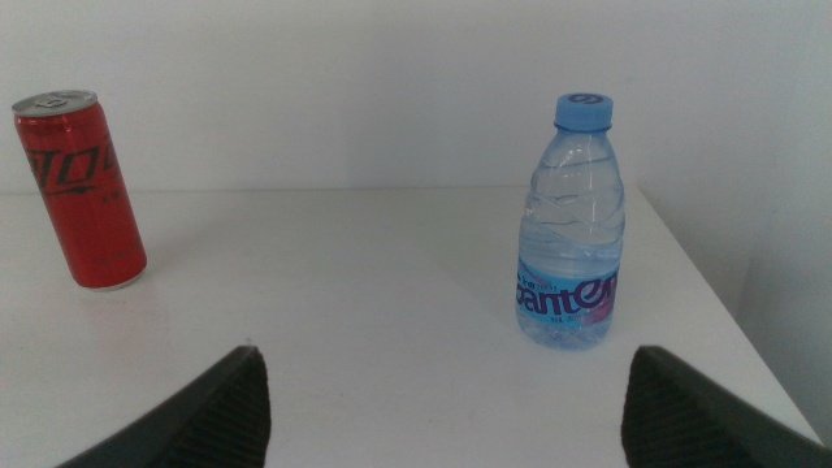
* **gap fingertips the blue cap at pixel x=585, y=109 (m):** 0.26
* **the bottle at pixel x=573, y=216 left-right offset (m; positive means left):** -0.09
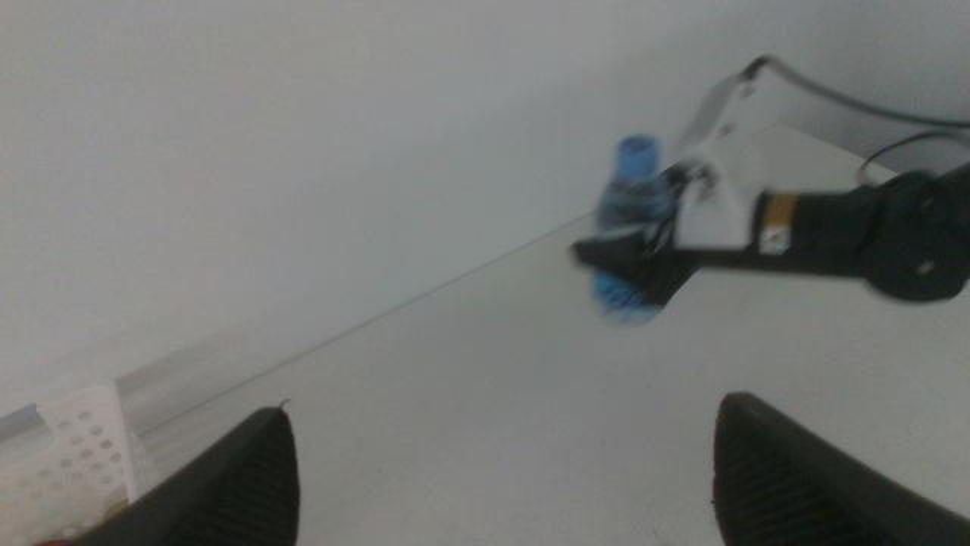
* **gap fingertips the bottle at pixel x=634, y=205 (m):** 0.40
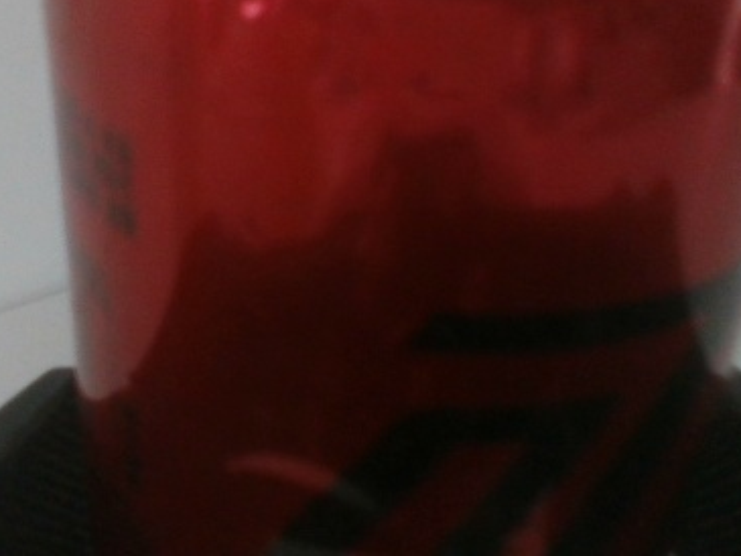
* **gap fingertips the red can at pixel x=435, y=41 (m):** 0.20
